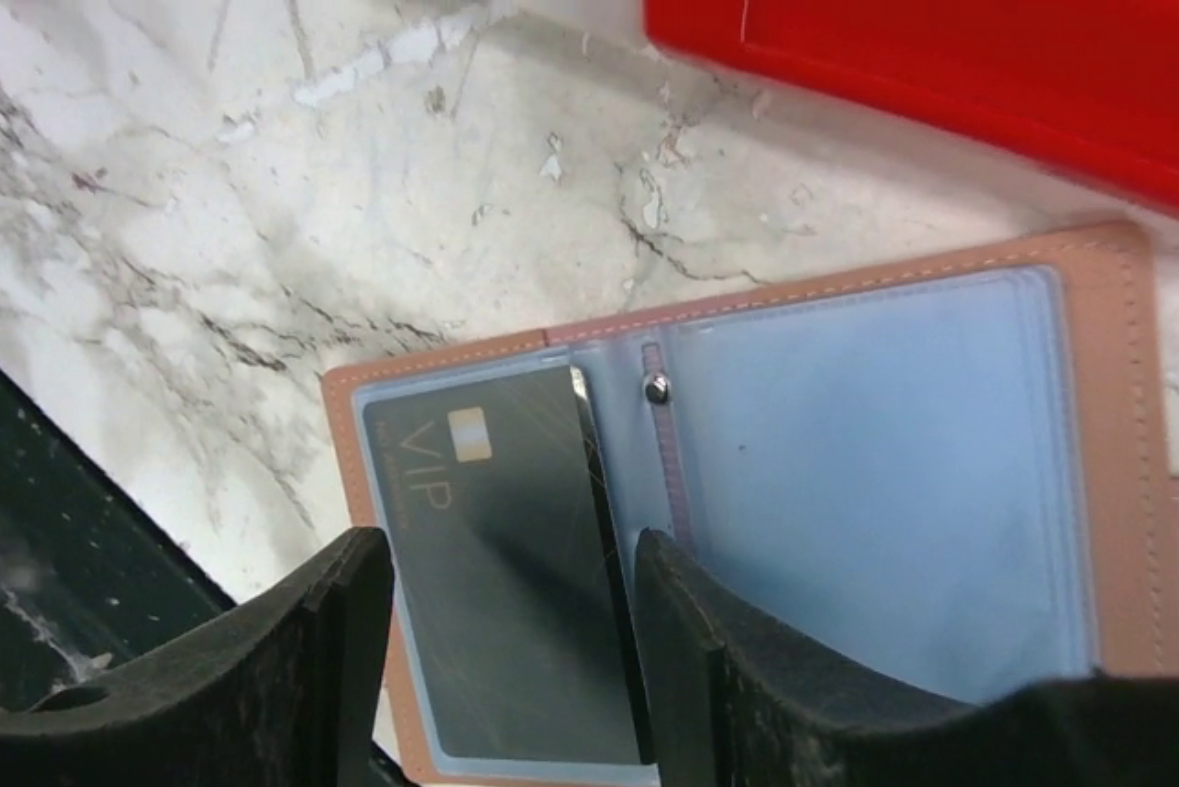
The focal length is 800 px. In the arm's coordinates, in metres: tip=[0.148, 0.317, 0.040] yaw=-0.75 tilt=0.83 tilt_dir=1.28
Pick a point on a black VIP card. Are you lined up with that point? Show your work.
Black VIP card: pixel (486, 466)
Spot straight below the gripper: (562, 518)
Offset right in the image ~ -0.018 m
Offset up in the image ~ 0.011 m
Image right, in the arm's axes = (cos(yaw), sin(yaw)) = (cos(-0.75), sin(-0.75)) = (0.732, -0.682)
Image up, in the arm's axes = (-sin(yaw), cos(yaw)) = (0.682, 0.732)
Move = offset right * image right + offset up * image up = -0.018 * (0.732, -0.682) + 0.011 * (0.682, 0.732) = (-0.006, 0.020) m
Goal = tip + move = (0.148, 0.317) + (-0.006, 0.020) = (0.142, 0.337) m
Distance to move = sqrt((-0.006)**2 + 0.020**2) = 0.021 m
Lined up (within 0.02 m)? 0.021 >= 0.02, so no
